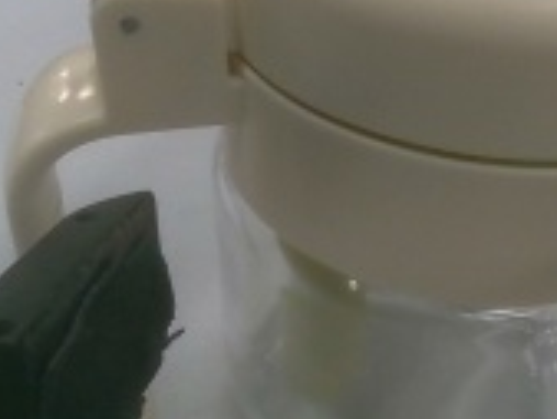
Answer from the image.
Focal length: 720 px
depth of the side handle at pixel (47, 146) (cm): 10.1
viewer distance to point (212, 242) (cm): 21.0
point (14, 377) distance from lens (cm): 6.5
point (374, 34) depth from viewpoint (cm): 8.1
camera range to point (103, 384) (cm): 7.9
